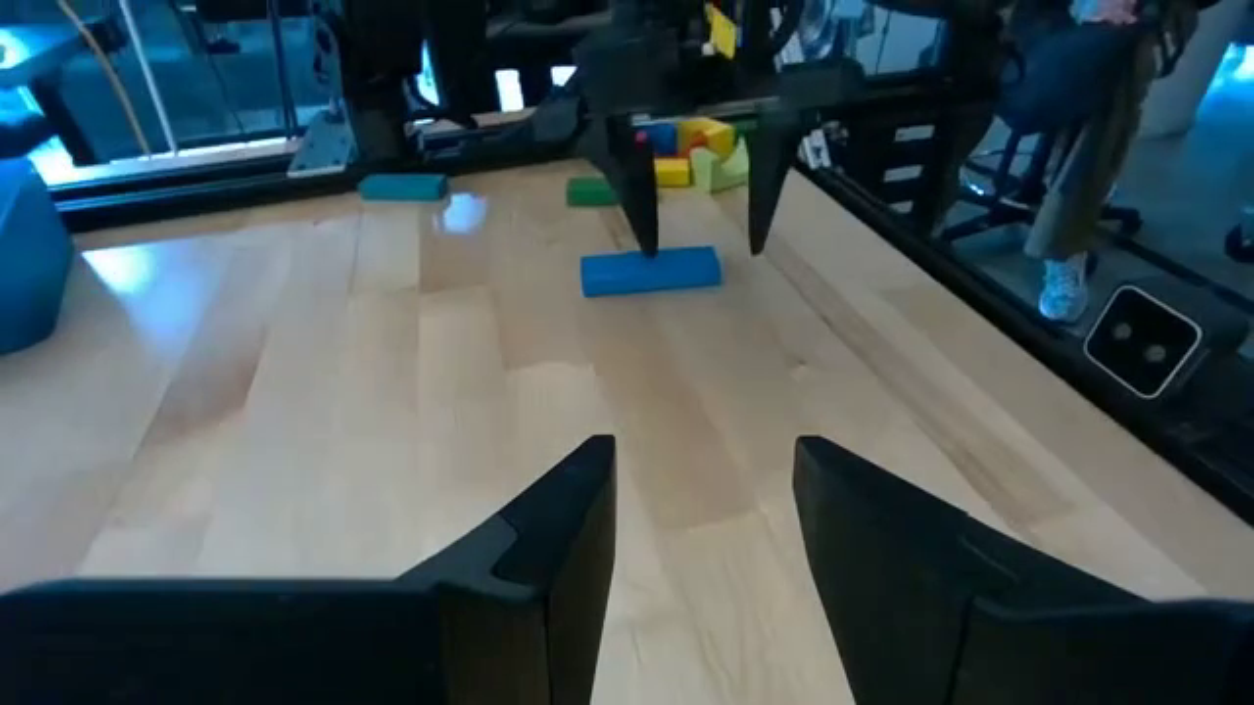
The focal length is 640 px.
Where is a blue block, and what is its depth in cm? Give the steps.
Pixel: (620, 273)
Endpoints: (580, 277), (719, 264)
Span in the image = sqrt((719 - 580)**2 + (277 - 264)**2) = 140 px
Real span ~ 9.0 cm
Distance = focal length * real span / span in the image = 640 * 9.0 / 140 = 41.1 cm
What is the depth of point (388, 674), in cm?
3.6
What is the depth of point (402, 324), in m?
0.397
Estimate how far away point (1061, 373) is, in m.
0.337
